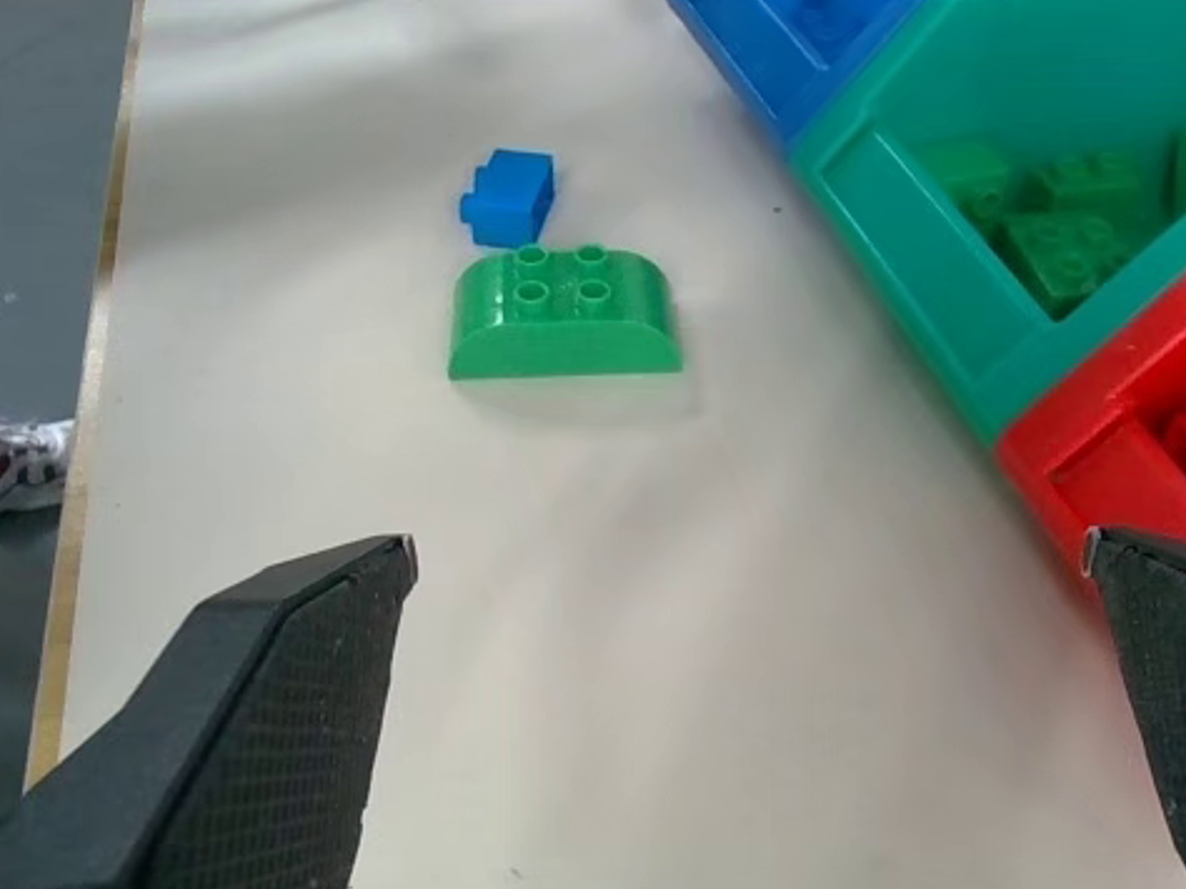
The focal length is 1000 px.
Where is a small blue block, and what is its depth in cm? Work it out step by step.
Location: (504, 209)
Endpoints: (461, 197), (551, 197)
Apparent size = 551 - 461 = 90 px
Physical size ≈ 2.6 cm
Depth = focal length · physical size / apparent size = 1000 · 2.6 / 90 = 28.9 cm
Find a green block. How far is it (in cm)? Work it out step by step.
Location: (536, 309)
Endpoints: (457, 314), (669, 307)
Apparent size = √((669 - 457)² + (314 - 307)²) = 212 px
Physical size ≈ 5.6 cm
Depth = focal length · physical size / apparent size = 1000 · 5.6 / 212 = 26.4 cm
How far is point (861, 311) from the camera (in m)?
0.287
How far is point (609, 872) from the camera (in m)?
0.181
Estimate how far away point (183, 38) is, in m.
0.365
